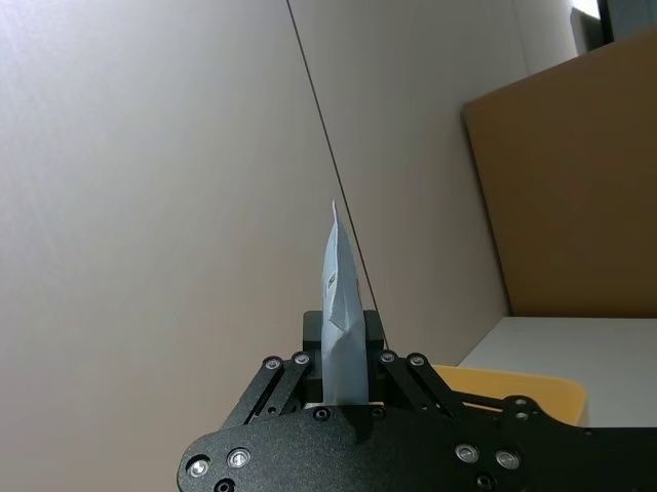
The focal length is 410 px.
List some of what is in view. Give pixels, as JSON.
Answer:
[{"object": "tube", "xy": [341, 308]}]

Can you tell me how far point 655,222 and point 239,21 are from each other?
2.614ft

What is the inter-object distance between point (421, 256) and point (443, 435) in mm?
646

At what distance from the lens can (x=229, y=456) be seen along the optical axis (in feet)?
0.410

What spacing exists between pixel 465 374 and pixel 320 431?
0.470 m

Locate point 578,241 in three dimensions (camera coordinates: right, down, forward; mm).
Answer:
(526, -13, 839)

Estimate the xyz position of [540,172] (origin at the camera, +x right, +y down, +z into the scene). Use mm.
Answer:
(450, -159, 849)

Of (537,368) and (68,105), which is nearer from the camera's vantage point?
(68,105)

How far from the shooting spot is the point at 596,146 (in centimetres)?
76.6

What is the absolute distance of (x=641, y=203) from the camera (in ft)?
2.455

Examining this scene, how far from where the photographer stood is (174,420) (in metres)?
0.422

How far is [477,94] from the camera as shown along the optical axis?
1004 mm

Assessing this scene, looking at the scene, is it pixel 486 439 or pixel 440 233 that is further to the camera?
pixel 440 233

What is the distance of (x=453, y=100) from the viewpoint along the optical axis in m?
0.912

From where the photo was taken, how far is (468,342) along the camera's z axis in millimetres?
850

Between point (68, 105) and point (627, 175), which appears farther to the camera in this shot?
point (627, 175)

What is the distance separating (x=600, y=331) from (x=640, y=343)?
7.7 centimetres

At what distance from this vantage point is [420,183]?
2.577 ft
